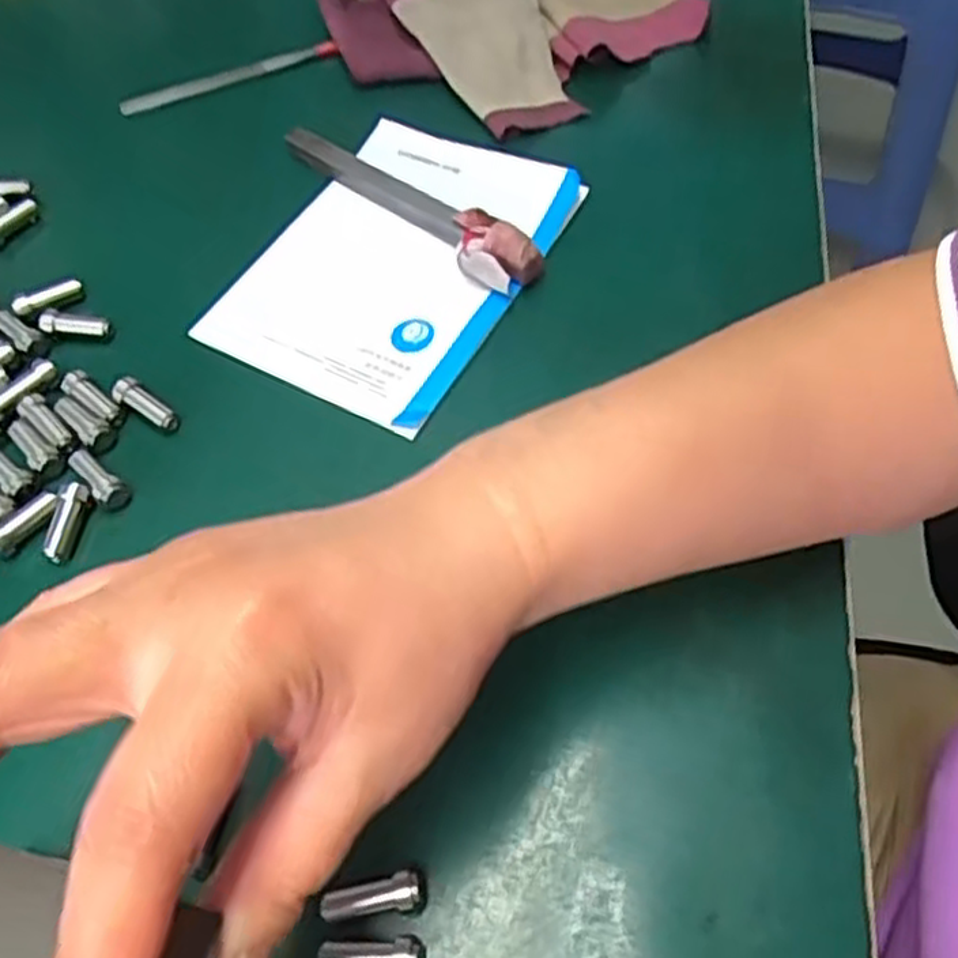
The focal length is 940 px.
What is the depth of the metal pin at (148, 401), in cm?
35.0
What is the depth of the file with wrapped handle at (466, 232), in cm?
39.1
